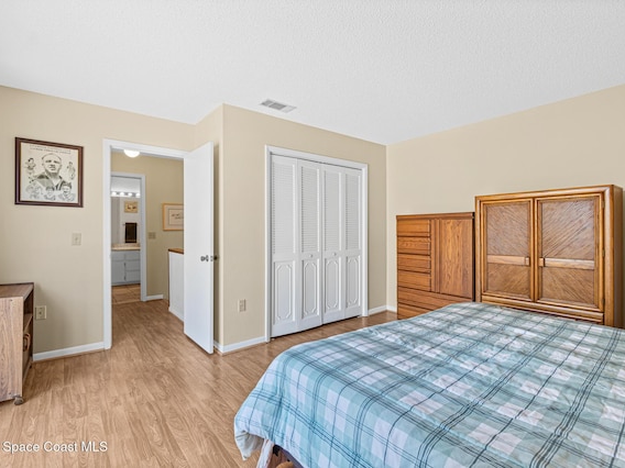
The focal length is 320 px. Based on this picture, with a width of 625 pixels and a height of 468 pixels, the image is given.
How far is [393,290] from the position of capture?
15.2 ft

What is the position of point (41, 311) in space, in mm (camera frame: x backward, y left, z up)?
(-2825, 2439, -698)

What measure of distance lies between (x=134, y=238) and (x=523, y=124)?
7495mm

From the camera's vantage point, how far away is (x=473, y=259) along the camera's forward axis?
3.22 m

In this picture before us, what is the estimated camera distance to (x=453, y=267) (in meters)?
3.36

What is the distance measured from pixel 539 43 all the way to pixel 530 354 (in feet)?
6.51

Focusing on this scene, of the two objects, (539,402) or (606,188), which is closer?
(539,402)

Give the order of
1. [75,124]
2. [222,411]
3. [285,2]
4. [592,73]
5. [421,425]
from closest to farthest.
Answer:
[421,425]
[285,2]
[222,411]
[592,73]
[75,124]

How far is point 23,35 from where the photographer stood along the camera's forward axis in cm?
199

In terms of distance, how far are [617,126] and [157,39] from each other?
3709 millimetres

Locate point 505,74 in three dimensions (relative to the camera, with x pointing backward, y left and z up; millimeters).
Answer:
(-2522, -1536, 1273)

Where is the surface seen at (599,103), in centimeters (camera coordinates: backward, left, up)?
(-283, -255, 116)

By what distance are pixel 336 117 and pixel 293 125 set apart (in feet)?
1.64

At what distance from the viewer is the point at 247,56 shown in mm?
2249

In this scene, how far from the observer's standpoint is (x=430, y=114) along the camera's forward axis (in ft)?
11.2

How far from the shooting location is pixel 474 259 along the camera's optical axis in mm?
3212

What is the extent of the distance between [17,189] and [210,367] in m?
2.29

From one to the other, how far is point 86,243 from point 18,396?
135 centimetres

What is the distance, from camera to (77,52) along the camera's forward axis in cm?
217

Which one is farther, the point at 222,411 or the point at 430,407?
the point at 222,411

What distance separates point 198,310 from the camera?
3.25 meters

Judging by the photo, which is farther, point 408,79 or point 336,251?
point 336,251

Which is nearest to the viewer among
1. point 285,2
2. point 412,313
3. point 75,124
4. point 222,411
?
point 285,2
